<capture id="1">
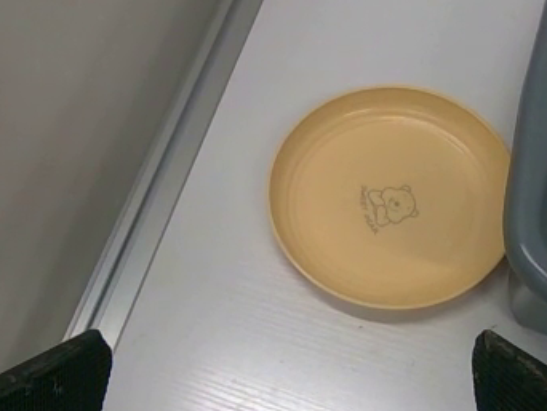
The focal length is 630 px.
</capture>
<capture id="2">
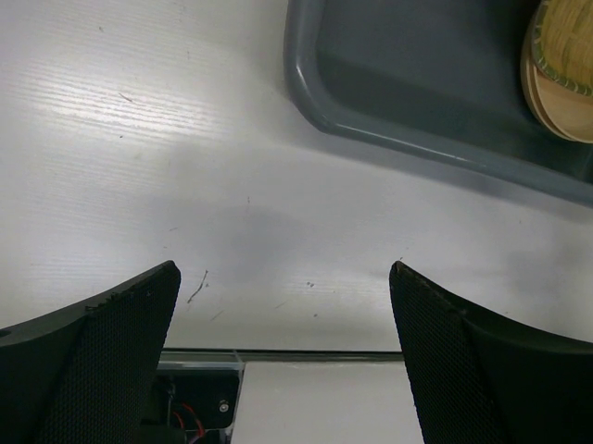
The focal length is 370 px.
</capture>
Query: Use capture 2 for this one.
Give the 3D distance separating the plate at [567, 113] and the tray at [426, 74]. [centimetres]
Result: around 19.2 cm
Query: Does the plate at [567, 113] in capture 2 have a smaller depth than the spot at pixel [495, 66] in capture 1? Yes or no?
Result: yes
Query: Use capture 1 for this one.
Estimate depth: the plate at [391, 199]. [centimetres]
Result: around 51.1 cm
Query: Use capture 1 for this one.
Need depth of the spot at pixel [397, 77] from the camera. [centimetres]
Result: around 57.1 cm
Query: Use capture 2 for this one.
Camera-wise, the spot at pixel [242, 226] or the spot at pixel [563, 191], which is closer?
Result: the spot at pixel [563, 191]
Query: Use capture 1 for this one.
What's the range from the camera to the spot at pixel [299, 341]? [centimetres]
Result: around 46.7 cm
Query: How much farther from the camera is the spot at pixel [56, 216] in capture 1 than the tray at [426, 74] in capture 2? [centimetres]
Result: 10.1 cm
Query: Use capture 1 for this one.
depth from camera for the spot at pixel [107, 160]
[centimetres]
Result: around 55.2 cm
